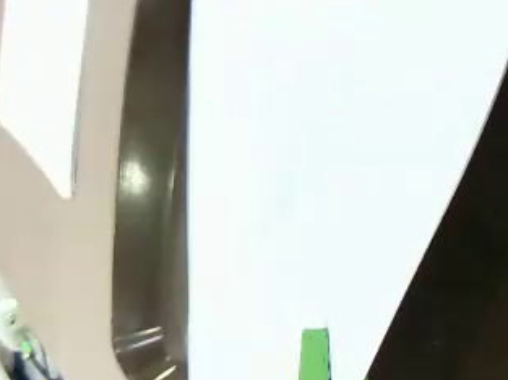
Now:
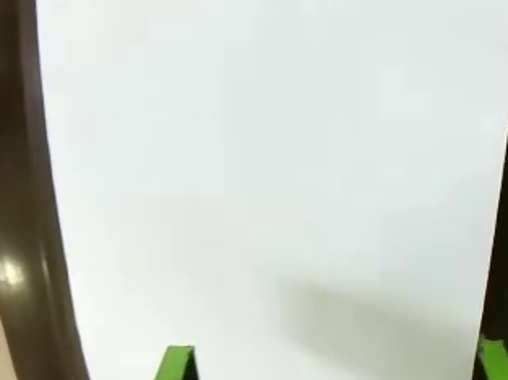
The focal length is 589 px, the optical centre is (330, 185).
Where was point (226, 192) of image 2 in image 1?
[359, 206]
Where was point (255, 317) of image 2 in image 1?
[351, 327]
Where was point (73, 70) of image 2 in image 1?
[243, 43]
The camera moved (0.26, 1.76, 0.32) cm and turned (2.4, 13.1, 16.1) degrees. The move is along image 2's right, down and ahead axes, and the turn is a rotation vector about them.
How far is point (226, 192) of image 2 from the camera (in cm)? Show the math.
Match in image 1: (359, 206)
Lens distortion: small
Corrected for the turn = (359, 206) rotated by (-2.4, -13.1, -16.1) degrees = (233, 241)
Shift in y = 241 − 192 = 49 px
Pixels from centre = 241 − 185 = 56 px
Depth = (focal length × move down − pixels from centre × move ahead) ÷ shift = (589 × 1.76 − 56 × 0.32) ÷ 49 = (1036.64 − 17.92) ÷ 49 = 1018.72 ÷ 49 = 20.8 cm
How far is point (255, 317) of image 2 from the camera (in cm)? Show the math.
Match in image 1: (351, 327)
Lens distortion: small
Corrected for the turn = (351, 327) rotated by (-2.4, -13.1, -16.1) degrees = (260, 362)
Shift in y = 362 − 317 = 45 px
Pixels from centre = 362 − 185 = 177 px
Depth = (focal length × move down − pixels from centre × move ahead) ÷ shift = (589 × 1.76 − 177 × 0.32) ÷ 45 = (1036.64 − 56.64) ÷ 45 = 980 ÷ 45 = 21.8 cm
